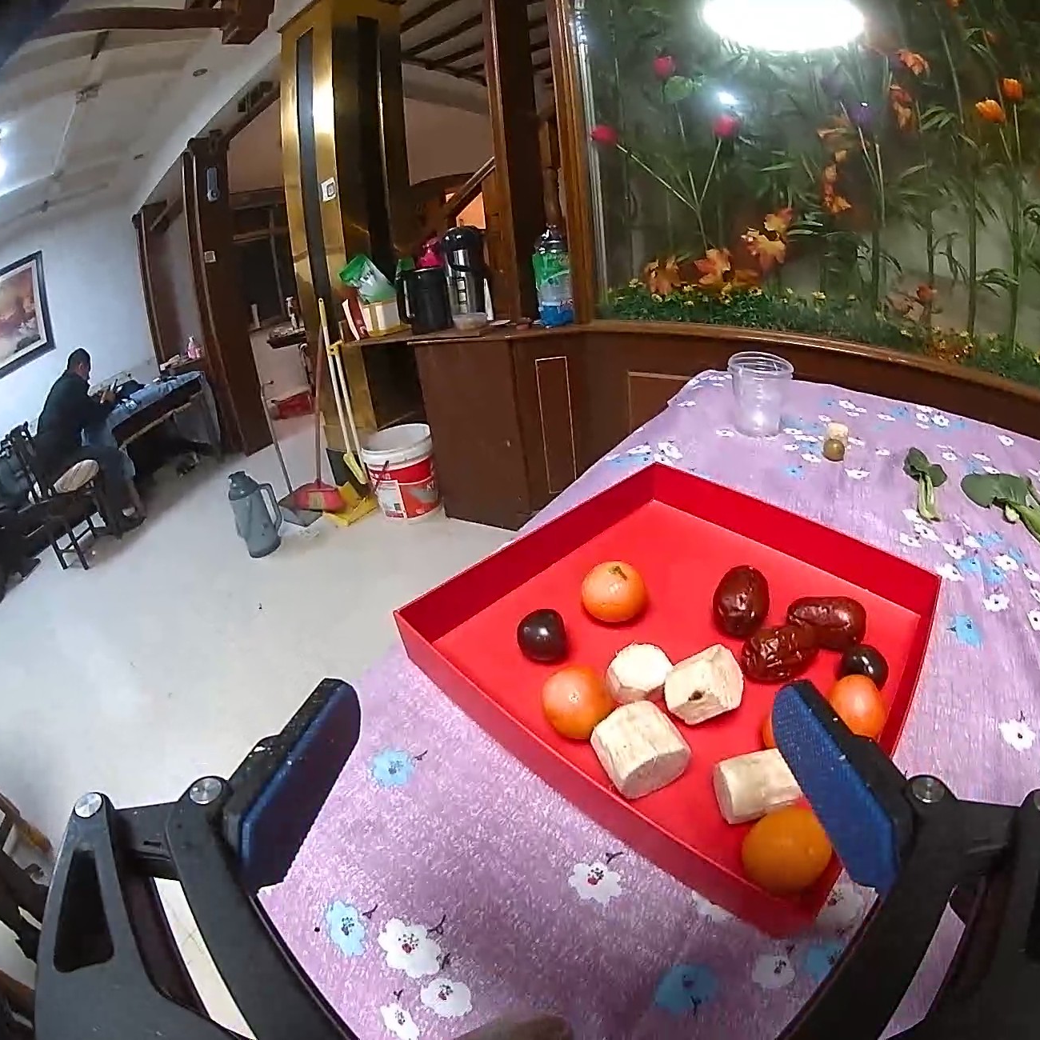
Which wording, farther from or closer to, turns 'the dark fruit at pixel (539, 637) is ___ the lens than the small orange at pixel (784, 846)' into a correct statement?
=> Farther from.
Suppose the small orange at pixel (784, 846) and the dark fruit at pixel (539, 637) trade spots. Would the small orange at pixel (784, 846) then be the one farther right in the image?
=> No.
If the small orange at pixel (784, 846) were shoved straight toward the dark fruit at pixel (539, 637), which way would it slide in the camera's view, right or left?
=> Left.
If the two were slid sideways, each keeping its distance from the camera, until they overlapped in the picture, which of the dark fruit at pixel (539, 637) or the small orange at pixel (784, 846) would be on top?
=> The small orange.
